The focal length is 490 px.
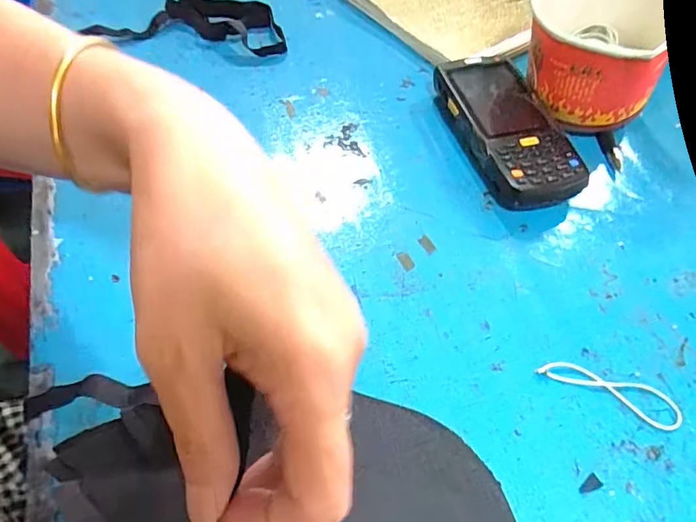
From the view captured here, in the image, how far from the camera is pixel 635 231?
0.36 metres

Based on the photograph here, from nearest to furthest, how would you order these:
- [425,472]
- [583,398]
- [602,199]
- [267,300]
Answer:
[267,300] → [425,472] → [583,398] → [602,199]

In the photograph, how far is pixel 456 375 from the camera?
282 mm

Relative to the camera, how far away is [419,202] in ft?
1.17

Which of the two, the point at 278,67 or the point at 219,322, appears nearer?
the point at 219,322

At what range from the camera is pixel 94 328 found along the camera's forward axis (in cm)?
28.3

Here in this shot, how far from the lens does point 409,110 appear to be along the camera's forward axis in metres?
0.42

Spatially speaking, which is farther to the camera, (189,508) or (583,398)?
(583,398)

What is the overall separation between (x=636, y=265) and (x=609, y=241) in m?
0.02

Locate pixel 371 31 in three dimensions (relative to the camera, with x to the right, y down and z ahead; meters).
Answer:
(0.022, -0.220, 0.470)

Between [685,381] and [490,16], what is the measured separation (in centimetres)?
38.6

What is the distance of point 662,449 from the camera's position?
0.27 metres

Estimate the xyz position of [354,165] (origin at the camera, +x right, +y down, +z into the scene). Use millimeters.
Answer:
(5, -72, 371)

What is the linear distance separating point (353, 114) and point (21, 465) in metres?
0.36

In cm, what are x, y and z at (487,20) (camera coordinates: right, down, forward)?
(14.0, -24.3, 49.6)

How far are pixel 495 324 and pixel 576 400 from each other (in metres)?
0.06

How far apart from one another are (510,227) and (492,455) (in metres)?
0.16

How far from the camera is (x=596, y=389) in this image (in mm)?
282

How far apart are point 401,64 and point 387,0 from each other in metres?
0.09

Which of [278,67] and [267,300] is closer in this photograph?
[267,300]

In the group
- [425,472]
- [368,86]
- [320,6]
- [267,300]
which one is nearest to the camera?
[267,300]

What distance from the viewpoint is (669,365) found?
29.6 centimetres

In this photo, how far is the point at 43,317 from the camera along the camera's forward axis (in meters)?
0.28
